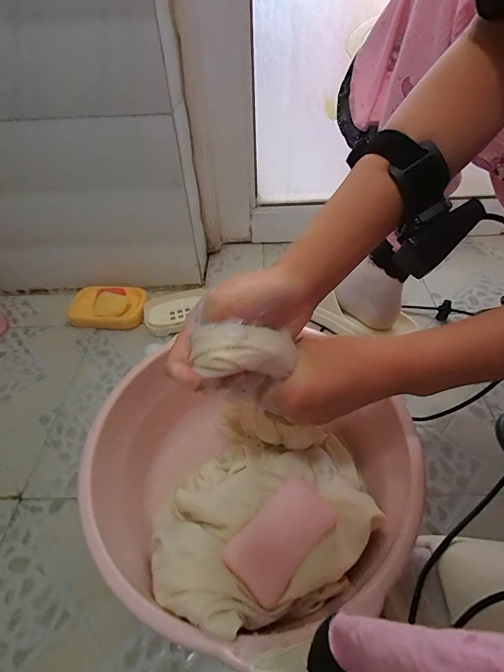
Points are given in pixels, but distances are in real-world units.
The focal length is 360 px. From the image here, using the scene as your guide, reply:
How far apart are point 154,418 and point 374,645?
14.37 inches

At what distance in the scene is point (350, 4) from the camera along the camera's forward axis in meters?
0.524

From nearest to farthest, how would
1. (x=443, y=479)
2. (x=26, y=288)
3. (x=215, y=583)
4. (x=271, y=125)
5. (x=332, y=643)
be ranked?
1. (x=332, y=643)
2. (x=215, y=583)
3. (x=443, y=479)
4. (x=271, y=125)
5. (x=26, y=288)

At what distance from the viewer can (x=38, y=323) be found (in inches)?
25.71

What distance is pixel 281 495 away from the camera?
1.064 feet

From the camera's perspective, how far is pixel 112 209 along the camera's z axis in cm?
59.3

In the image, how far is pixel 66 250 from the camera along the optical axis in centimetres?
63.2

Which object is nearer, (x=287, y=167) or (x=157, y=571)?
(x=157, y=571)

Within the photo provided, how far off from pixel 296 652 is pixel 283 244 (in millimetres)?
675

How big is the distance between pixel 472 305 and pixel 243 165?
480mm

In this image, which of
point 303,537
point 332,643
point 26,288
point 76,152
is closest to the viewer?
point 332,643

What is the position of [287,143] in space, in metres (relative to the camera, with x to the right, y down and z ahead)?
(0.064, -0.348, 0.660)

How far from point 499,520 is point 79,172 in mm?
711

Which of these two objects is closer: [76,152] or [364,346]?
[364,346]

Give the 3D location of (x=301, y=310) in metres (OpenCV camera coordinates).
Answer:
(0.037, -0.019, 0.271)

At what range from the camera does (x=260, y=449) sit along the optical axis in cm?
38.6

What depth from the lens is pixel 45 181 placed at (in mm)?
544

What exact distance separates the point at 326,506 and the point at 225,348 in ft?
0.609

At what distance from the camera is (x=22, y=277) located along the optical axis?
68.1cm

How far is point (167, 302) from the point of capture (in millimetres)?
655

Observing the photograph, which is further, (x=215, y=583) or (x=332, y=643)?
(x=215, y=583)

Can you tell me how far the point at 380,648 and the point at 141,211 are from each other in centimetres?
62.2

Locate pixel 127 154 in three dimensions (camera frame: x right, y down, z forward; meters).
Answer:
(-0.183, -0.268, 0.538)
